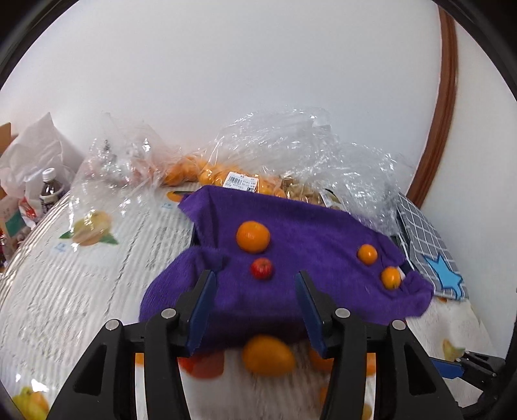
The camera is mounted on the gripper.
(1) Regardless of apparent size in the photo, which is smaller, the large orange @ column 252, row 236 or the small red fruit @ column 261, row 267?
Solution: The small red fruit
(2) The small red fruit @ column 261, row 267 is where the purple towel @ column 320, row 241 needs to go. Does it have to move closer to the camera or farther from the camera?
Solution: Closer
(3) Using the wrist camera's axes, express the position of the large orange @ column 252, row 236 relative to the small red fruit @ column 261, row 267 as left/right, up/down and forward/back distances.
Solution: Left: 0.010 meters / up: 0.030 meters / forward: 0.026 meters
